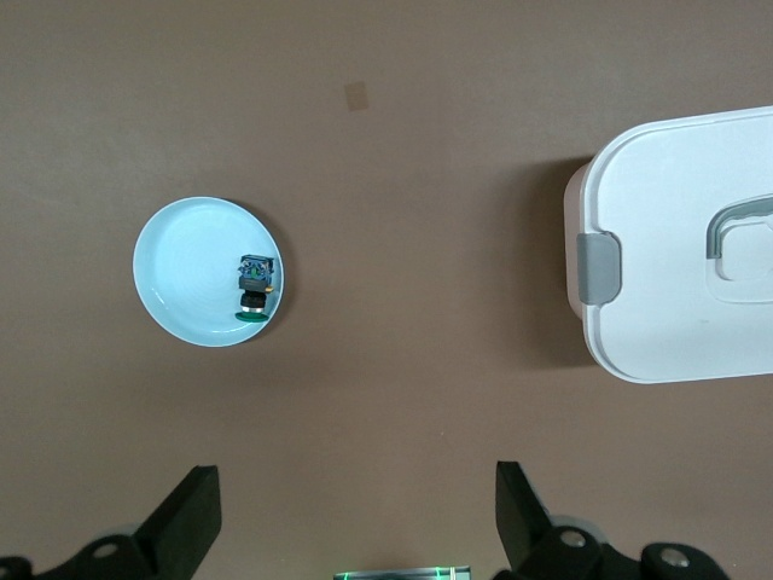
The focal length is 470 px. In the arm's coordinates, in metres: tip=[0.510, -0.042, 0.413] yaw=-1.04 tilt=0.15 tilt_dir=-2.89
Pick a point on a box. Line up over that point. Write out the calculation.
Box: at (676, 242)
Going straight down, the gripper lands at: (395, 267)
Error right in the image ≈ 0.251 m
Error up in the image ≈ 0.045 m
Image right, in the arm's axes = (cos(yaw), sin(yaw)) = (cos(-1.04), sin(-1.04)) = (0.506, -0.862)
Image up, in the arm's axes = (-sin(yaw), cos(yaw)) = (0.862, 0.506)
Move = error right × image right + error up × image up = 0.251 × (0.506, -0.862) + 0.045 × (0.862, 0.506) = (0.166, -0.194) m
Target = tip + move = (0.510, -0.042) + (0.166, -0.194) = (0.676, -0.236) m
Distance to move = √(0.166² + (-0.194)²) = 0.255 m
Already lined up (within 0.02 m)? 0.255 ≥ 0.02, so no
